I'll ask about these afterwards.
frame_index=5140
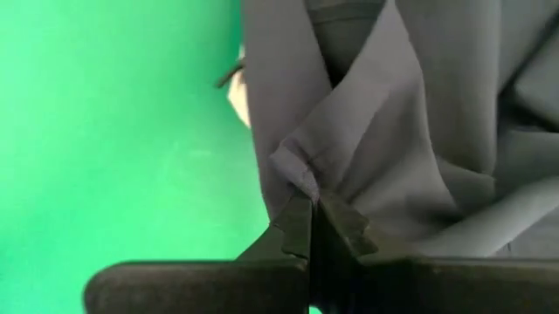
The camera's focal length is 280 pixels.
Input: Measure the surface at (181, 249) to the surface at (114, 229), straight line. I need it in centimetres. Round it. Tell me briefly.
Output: roughly 5 cm
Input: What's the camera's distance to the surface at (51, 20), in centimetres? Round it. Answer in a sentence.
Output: I'd say 16 cm.
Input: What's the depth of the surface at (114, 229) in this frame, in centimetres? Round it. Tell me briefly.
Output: 20 cm, roughly.
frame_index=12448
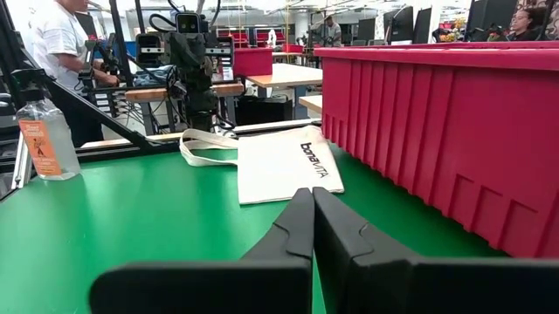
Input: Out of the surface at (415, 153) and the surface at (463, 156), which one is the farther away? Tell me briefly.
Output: The surface at (415, 153).
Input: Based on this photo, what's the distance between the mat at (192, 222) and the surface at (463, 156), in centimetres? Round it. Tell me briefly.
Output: Roughly 38 cm.
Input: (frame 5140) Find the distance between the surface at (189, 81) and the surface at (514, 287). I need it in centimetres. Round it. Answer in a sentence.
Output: My estimate is 18 cm.
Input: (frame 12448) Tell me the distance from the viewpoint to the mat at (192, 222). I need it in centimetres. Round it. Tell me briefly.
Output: Somewhere near 43 cm.
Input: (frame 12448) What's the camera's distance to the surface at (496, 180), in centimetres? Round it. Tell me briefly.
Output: 29 cm.
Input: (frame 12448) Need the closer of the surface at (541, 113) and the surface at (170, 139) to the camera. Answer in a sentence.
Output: The nearer one is the surface at (541, 113).
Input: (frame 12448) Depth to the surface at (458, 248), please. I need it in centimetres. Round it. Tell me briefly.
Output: Depth: 36 cm.
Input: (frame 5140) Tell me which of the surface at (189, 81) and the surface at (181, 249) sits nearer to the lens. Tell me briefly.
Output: the surface at (189, 81)
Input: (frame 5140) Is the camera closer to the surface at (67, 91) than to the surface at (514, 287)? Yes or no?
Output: No
